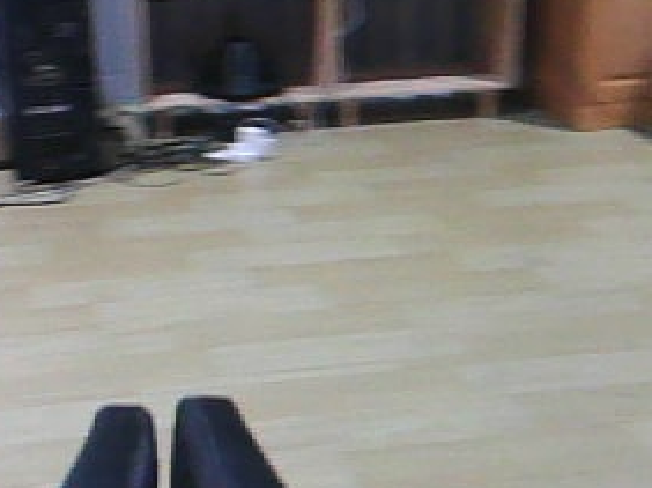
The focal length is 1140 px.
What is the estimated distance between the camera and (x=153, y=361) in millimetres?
2006

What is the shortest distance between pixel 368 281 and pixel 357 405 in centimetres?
48.4

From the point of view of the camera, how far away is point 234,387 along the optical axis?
1.93 m

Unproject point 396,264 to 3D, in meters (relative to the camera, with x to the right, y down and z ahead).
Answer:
(0.143, 0.043, 2.398)

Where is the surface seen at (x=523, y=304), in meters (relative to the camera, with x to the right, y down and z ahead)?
(0.364, 0.112, 2.230)

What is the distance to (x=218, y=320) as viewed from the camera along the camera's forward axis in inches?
84.69

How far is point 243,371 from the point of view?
1973mm

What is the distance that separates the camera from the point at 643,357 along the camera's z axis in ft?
6.73

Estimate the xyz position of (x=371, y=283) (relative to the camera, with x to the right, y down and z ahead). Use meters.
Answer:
(0.088, 0.079, 2.319)

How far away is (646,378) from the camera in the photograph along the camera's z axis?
1989mm

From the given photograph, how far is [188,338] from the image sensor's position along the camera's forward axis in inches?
81.67

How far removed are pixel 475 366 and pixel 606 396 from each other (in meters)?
0.21

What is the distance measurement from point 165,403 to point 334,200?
989mm

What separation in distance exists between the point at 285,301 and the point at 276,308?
0.04m

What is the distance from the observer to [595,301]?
2.24m

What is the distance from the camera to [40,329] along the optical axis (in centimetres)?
211.2
